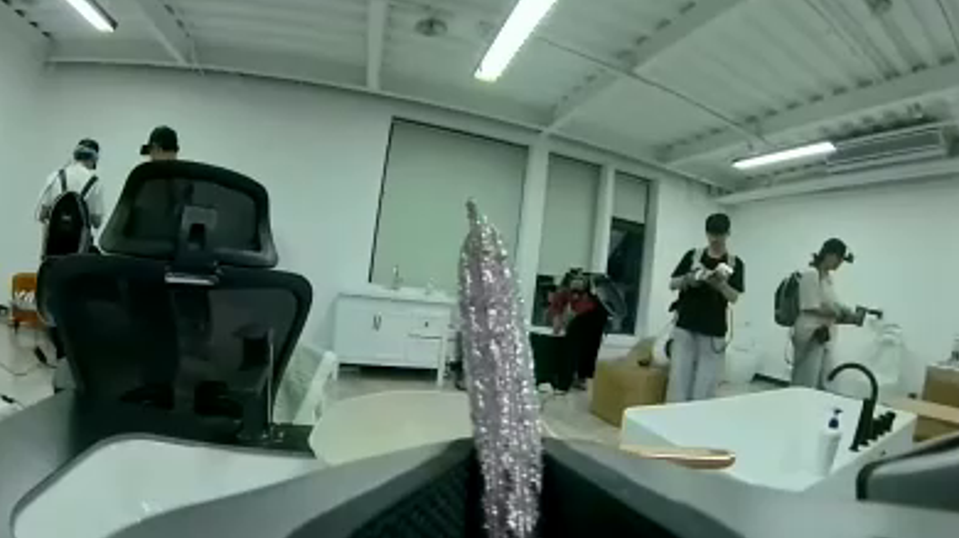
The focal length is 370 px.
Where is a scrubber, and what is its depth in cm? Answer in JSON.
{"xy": [505, 455], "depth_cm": 9.0}
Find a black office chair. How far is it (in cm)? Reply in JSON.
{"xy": [178, 296], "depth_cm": 53.4}
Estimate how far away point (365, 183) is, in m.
3.50
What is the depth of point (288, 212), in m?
3.21
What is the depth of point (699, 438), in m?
1.14
